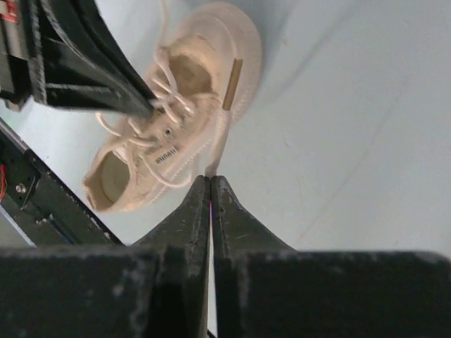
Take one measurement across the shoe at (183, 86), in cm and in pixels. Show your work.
True size ≈ 23.2 cm
Opposite edges: (127, 210), (222, 2)
Size in the image = sqrt((222 - 127)^2 + (210 - 2)^2) = 229 px
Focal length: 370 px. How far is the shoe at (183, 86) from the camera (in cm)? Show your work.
Distance from the camera = focal length * true size / size in the image = 370 * 23.2 / 229 = 37.5 cm
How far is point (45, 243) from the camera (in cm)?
53.7
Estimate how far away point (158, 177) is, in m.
0.366
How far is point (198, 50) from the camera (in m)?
0.334
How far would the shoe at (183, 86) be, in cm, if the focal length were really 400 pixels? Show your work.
Distance from the camera = focal length * true size / size in the image = 400 * 23.2 / 229 = 40.5 cm
